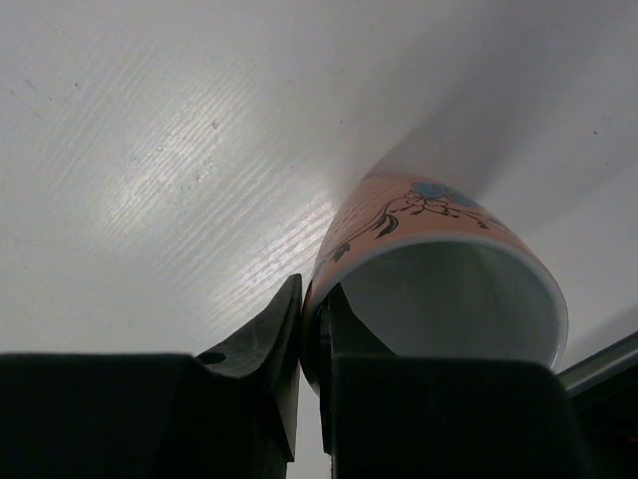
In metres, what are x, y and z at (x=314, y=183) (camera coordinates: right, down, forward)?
(-0.007, -0.028, 0.203)

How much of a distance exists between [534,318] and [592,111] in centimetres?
11.5

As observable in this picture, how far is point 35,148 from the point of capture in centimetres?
20.0

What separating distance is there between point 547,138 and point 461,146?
4.2 cm

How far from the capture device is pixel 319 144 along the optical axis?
19.4 cm

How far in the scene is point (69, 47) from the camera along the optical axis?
7.03 inches

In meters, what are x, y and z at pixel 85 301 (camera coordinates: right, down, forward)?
(-0.151, 0.041, 0.242)

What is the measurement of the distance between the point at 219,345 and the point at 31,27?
0.612 feet

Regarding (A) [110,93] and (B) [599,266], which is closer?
(A) [110,93]

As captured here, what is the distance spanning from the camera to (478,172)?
0.647 feet

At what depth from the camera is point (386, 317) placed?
0.580ft

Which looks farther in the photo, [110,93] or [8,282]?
[8,282]

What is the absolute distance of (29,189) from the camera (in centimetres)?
21.0

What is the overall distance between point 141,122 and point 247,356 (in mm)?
161

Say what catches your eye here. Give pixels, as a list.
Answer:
- salmon-orange mug (439, 240)

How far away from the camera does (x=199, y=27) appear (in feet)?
0.568

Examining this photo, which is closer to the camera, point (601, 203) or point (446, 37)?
point (446, 37)

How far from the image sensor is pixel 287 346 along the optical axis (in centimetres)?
8.2
